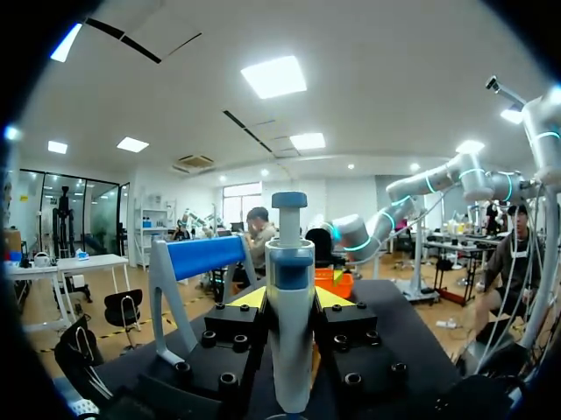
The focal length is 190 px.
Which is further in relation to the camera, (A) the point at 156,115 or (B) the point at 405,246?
(B) the point at 405,246

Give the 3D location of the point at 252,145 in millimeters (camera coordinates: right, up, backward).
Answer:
(-728, 1462, -3467)

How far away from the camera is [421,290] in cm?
192.6

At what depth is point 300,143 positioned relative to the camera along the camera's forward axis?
338.6 cm

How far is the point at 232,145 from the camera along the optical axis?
3.368m

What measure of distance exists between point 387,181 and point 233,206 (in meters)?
5.119

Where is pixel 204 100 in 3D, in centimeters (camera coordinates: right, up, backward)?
(-108.3, 152.1, -184.3)

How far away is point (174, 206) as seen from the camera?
4466 mm

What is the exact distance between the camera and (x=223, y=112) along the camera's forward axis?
2.204 meters

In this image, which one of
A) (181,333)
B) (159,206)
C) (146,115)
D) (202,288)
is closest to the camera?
(181,333)

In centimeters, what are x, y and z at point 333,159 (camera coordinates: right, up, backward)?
(105.0, 141.1, -419.8)

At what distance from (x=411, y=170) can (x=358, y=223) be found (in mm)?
5338

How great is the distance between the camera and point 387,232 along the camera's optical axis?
0.667 meters

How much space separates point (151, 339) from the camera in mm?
1077

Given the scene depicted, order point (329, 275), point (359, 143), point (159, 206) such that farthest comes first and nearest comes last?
1. point (159, 206)
2. point (359, 143)
3. point (329, 275)

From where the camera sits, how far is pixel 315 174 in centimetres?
542.2

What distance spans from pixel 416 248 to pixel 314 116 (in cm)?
244.6

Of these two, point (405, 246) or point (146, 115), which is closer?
point (146, 115)

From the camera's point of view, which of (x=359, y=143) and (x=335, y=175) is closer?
(x=359, y=143)

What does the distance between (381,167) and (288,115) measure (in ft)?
10.636

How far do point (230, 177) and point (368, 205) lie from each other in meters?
4.268

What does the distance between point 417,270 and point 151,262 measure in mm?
2833

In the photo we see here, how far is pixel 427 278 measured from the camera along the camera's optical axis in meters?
2.641
